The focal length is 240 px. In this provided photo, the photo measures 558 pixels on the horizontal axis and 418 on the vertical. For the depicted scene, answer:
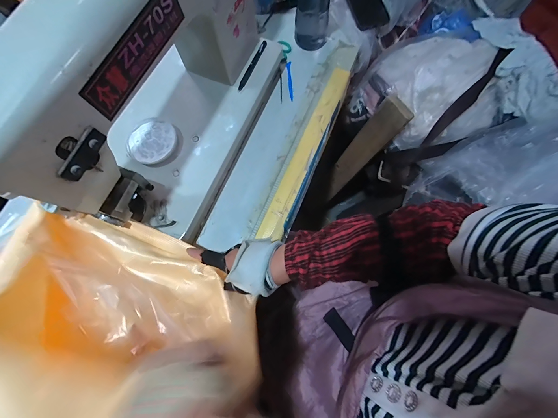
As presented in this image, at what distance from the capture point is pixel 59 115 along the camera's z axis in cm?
22.2

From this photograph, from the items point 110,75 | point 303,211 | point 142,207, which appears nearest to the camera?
point 110,75

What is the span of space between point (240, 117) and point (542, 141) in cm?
64.4

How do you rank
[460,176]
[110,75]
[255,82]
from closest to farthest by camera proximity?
[110,75], [255,82], [460,176]

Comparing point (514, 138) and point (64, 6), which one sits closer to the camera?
point (64, 6)

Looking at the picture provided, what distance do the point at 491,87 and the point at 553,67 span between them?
0.309 ft

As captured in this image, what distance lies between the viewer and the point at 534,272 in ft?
0.612

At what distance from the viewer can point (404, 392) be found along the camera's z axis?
0.214m

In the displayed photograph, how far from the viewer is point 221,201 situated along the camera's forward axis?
18.69 inches

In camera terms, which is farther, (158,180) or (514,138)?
(514,138)

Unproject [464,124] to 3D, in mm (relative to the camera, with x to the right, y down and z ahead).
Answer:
(431, -197, 560)

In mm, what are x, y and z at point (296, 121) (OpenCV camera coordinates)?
(37, -187, 516)

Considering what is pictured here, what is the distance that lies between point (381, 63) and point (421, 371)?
668mm

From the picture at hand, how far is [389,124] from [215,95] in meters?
0.401

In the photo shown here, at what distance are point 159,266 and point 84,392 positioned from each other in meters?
0.180

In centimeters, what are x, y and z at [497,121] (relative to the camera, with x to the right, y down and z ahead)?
(51.3, -20.6, 56.7)

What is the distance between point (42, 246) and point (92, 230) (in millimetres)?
62

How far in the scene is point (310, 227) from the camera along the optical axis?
1.216 metres

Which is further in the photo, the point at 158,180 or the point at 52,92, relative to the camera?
the point at 158,180

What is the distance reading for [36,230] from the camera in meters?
0.370

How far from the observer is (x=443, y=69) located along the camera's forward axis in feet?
1.867

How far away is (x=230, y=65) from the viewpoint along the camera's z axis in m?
0.445

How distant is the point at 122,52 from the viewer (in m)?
0.253
